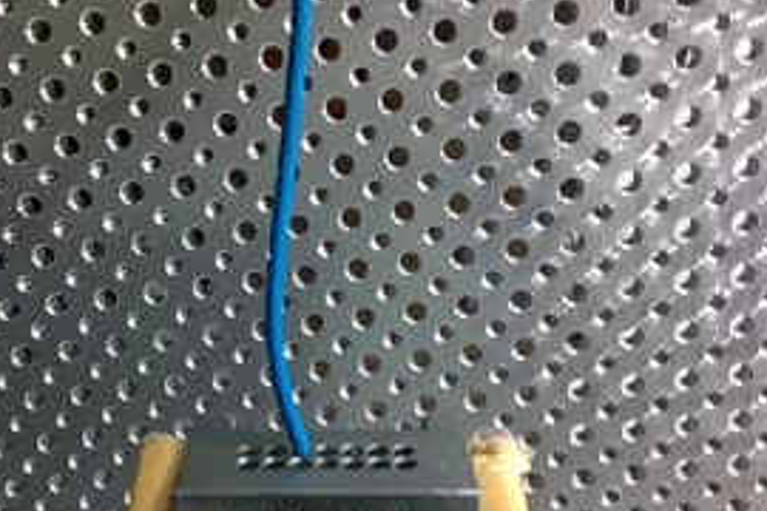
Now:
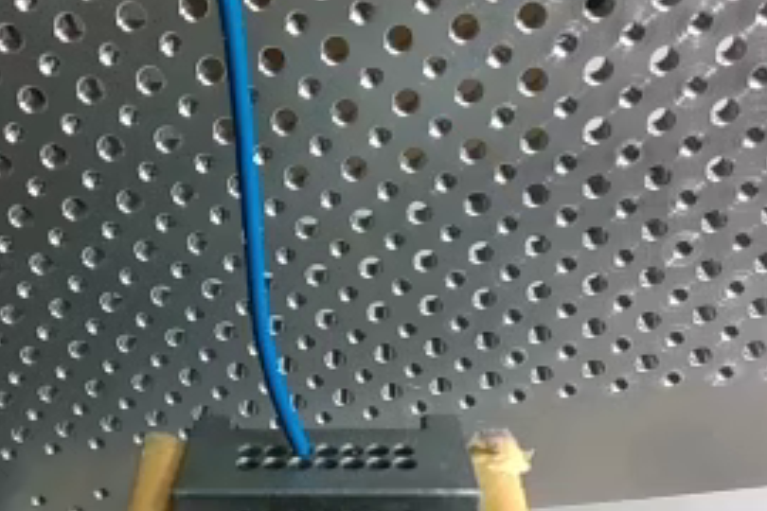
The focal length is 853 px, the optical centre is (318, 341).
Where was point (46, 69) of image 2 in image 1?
[152, 413]
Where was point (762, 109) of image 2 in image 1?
[715, 469]
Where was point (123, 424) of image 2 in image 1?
out of view
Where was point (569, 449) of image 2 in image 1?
out of view
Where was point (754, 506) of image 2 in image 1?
out of view
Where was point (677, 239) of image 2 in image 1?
out of view
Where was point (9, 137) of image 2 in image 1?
[115, 460]
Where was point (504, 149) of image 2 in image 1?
hidden
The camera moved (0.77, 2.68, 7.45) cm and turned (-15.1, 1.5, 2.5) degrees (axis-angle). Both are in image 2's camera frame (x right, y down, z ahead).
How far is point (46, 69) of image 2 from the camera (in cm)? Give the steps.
Same point in image 1: (152, 413)
Lens distortion: small
Without the rotation = (152, 413) rotated by (15.1, -1.5, -2.5) degrees = (125, 194)
Shift in y = 194 − 69 = 125 px
Pixels from centre = 194 − 341 = -147 px
Depth = (focal length × move down − pixels from centre × move ahead) ÷ shift = (853 × 2.68 − (-147) × 7.45) ÷ 125 = (2286.04 − (-1095.15)) ÷ 125 = 3381.19 ÷ 125 = 27.0 cm
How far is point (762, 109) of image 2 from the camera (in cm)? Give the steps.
Same point in image 1: (715, 469)
Lens distortion: small
Without the rotation = (715, 469) rotated by (15.1, -1.5, -2.5) degrees = (688, 226)
Shift in y = 226 − 109 = 117 px
Pixels from centre = 226 − 341 = -115 px
Depth = (focal length × move down − pixels from centre × move ahead) ÷ shift = (853 × 2.68 − (-115) × 7.45) ÷ 117 = (2286.04 − (-856.75)) ÷ 117 = 3142.79 ÷ 117 = 26.9 cm
